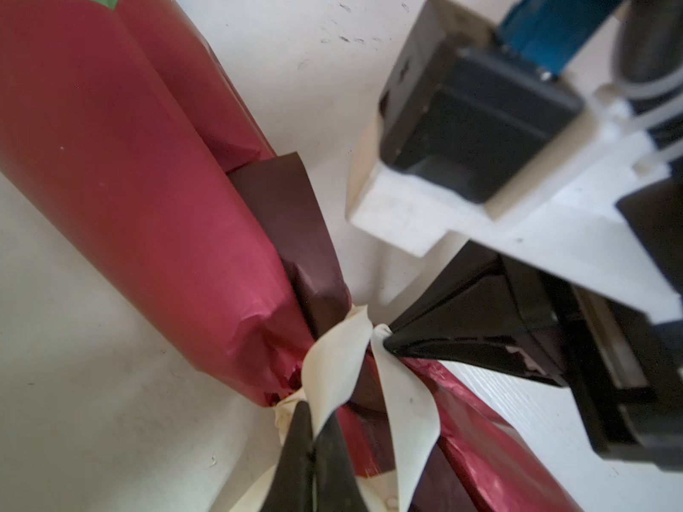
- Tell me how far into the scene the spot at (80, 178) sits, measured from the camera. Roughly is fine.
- Around 9 cm.
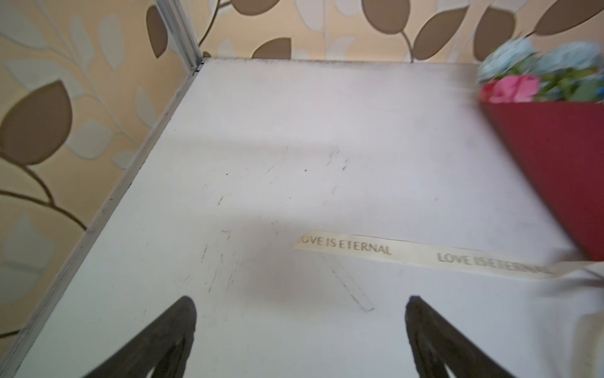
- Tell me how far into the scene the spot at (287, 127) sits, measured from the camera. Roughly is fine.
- Around 36 cm.
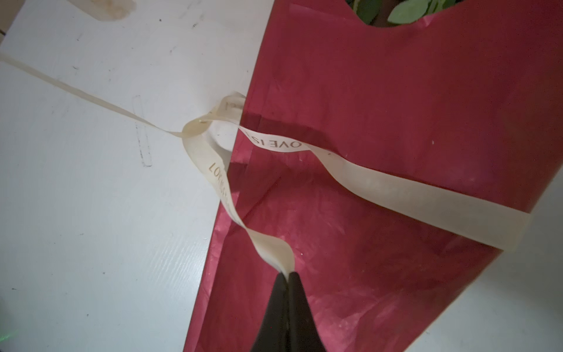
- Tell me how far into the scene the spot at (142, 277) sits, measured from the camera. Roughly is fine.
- Around 21 cm.
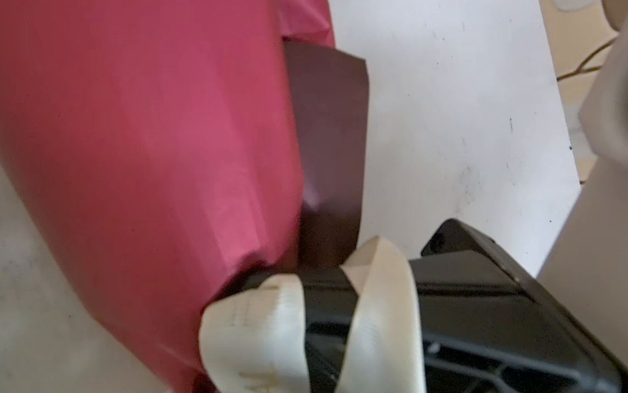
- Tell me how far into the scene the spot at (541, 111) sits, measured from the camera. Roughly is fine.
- Around 44 cm.
